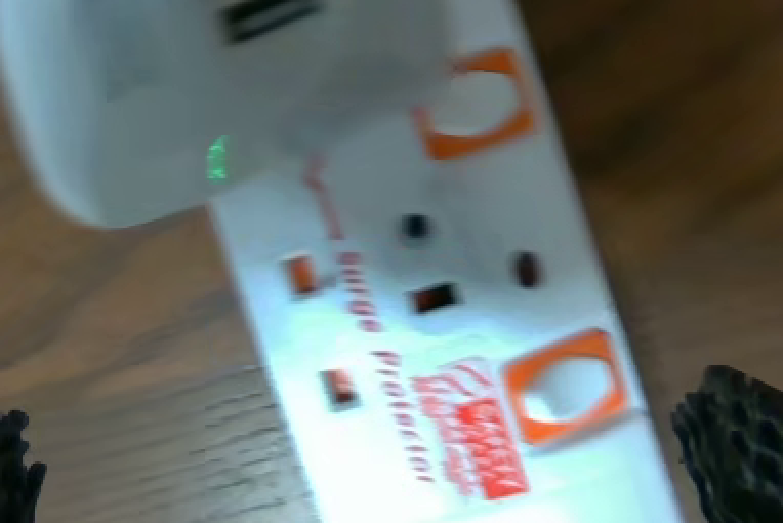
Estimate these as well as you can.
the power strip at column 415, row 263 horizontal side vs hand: right
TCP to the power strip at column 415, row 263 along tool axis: 1.4 inches
